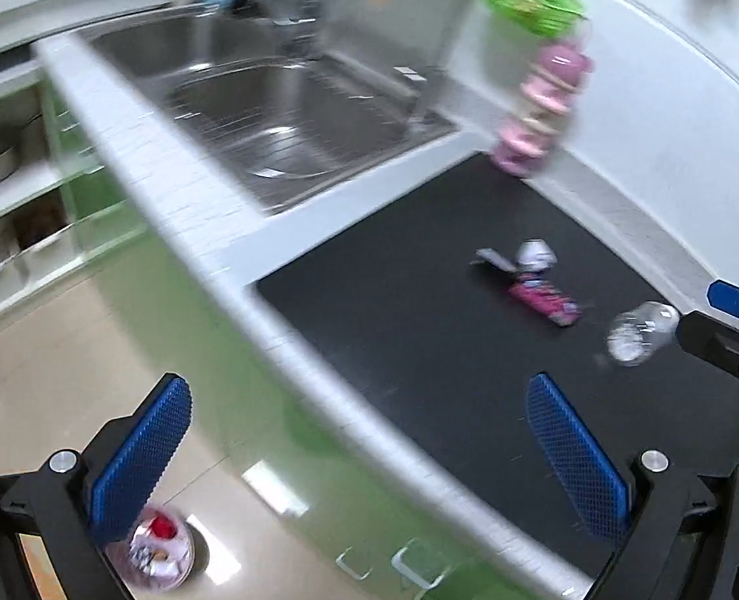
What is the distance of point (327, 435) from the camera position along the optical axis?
31.0 centimetres

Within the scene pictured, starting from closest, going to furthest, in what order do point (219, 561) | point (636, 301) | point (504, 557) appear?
point (504, 557) → point (636, 301) → point (219, 561)

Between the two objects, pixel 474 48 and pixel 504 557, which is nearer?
pixel 504 557

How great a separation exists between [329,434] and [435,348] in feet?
0.373

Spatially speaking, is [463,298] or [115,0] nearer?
[463,298]

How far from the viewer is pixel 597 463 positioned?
0.239 feet

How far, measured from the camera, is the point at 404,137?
21.99 inches

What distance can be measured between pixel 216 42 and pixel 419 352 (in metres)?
0.916

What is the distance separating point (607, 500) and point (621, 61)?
62.9cm

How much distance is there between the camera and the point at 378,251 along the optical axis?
1.286ft

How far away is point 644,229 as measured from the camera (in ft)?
1.778

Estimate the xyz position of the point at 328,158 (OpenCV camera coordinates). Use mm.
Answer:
(-73, -253, 688)

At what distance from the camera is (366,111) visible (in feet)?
1.990

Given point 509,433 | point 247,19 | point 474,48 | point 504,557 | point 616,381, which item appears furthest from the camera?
point 247,19

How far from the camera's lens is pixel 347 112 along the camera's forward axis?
0.629 m

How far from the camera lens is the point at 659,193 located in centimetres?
50.5

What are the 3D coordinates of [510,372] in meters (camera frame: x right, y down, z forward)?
(0.127, 0.067, 0.346)

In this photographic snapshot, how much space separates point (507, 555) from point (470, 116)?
25.73 inches

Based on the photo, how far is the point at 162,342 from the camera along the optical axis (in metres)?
0.704

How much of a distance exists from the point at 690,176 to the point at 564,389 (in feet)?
1.380

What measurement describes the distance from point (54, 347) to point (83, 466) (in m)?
1.293

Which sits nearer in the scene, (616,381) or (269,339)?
(269,339)

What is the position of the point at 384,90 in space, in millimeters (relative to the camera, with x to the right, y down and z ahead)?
(29, -369, 648)
